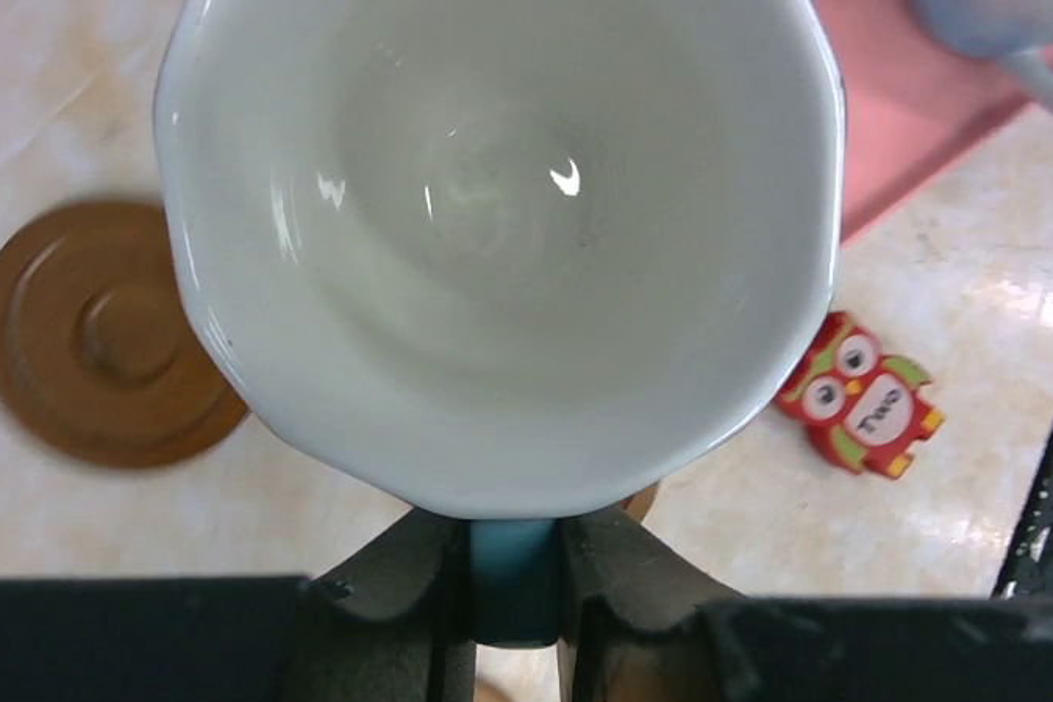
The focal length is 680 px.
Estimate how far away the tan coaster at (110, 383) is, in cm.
26.2
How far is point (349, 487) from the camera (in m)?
0.286
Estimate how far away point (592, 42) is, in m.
0.086
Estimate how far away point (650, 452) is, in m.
0.088
